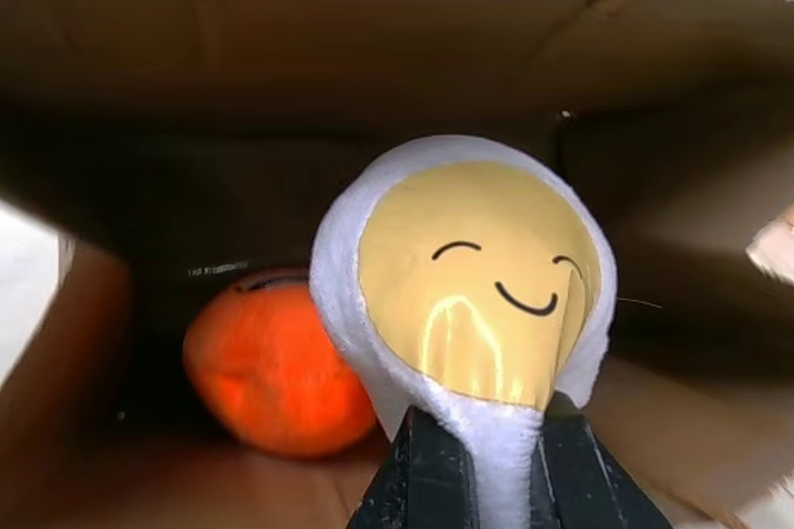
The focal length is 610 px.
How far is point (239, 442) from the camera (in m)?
0.178
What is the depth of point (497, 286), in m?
0.088
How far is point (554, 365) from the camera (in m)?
0.086
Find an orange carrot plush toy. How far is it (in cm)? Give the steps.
Pixel: (266, 369)
Edges: (229, 288), (313, 456)
Size in the image = sqrt((313 - 229)**2 + (456 - 288)**2) = 188 px
Physical size ~ 5.1 cm
Distance = focal length * physical size / size in the image = 610 * 5.1 / 188 = 16.5 cm
